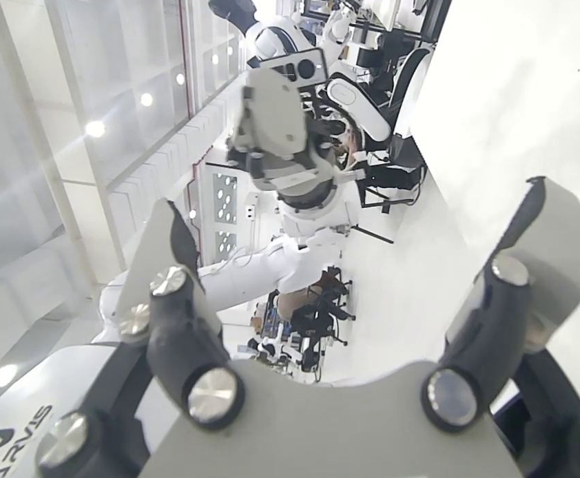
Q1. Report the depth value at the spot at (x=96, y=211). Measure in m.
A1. 5.040 m or so.

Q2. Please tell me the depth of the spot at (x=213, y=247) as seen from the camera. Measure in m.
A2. Close to 6.519 m.

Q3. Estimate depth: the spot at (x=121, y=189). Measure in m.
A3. Roughly 5.161 m.

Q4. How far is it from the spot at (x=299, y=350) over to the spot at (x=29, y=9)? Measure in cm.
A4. They're about 489.9 cm apart.

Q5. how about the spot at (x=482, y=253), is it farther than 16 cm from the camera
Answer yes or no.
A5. yes

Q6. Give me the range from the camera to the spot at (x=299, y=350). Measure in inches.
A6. Roughly 178.3 in.

